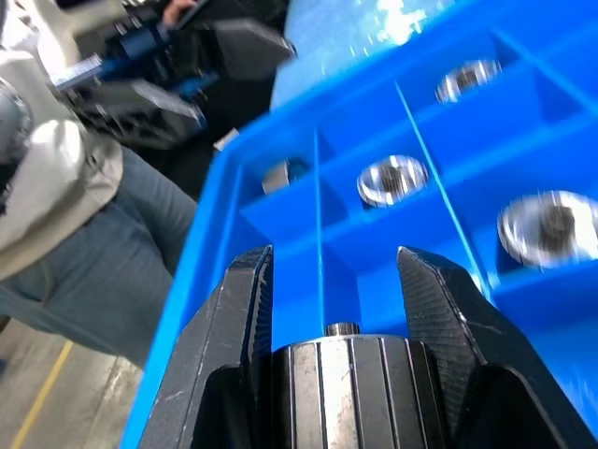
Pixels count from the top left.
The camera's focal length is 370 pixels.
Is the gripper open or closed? The gripper is open, with a visible gap between its two fingers.
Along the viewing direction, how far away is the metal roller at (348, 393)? It's roughly 6.3 centimetres from the lens.
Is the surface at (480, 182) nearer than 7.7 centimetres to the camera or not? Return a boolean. false
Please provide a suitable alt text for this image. A wrist-level view shows dark gripper fingers above a compartmented tray holding round metallic parts, with a person nearby.
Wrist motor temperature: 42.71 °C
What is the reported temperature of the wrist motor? 42.71 °C
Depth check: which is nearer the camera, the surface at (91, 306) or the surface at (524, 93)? Pretty sure it's the surface at (524, 93).
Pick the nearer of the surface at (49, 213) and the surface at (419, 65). The surface at (419, 65) is closer to the camera.
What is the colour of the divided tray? The divided tray is blue.
